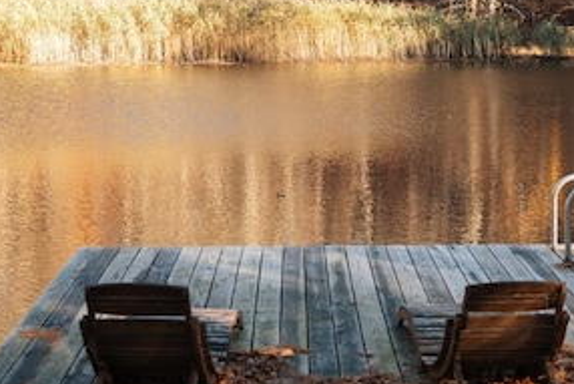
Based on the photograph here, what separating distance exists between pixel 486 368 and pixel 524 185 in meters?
9.13

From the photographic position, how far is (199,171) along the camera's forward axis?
16.4m

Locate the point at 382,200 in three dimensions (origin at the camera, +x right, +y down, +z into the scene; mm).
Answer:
(1114, 93, 14491)

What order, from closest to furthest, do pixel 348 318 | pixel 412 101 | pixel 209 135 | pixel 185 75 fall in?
pixel 348 318 < pixel 209 135 < pixel 412 101 < pixel 185 75

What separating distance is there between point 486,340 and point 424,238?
6.34 meters

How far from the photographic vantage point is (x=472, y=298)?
6293 mm

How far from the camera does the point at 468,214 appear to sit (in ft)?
45.2

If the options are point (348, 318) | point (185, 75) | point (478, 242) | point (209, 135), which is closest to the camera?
point (348, 318)

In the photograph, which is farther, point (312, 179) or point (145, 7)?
point (145, 7)

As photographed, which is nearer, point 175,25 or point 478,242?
point 478,242

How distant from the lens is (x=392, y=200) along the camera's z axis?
47.6 ft

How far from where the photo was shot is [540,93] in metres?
25.0

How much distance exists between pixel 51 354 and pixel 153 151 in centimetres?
1067

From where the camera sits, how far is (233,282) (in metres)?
9.24

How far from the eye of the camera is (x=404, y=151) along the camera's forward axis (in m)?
18.0

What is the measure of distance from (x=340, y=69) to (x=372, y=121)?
30.4 ft

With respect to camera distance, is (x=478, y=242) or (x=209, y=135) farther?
(x=209, y=135)

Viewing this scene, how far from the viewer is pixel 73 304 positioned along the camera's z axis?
28.1 feet

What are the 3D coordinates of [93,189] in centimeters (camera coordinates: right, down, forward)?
(-233, -3, 1510)

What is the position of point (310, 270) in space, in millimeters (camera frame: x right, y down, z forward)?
(179, 598, 9598)

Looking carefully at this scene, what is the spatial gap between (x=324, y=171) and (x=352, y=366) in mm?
9468

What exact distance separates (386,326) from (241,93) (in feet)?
56.2

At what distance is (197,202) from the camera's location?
571 inches
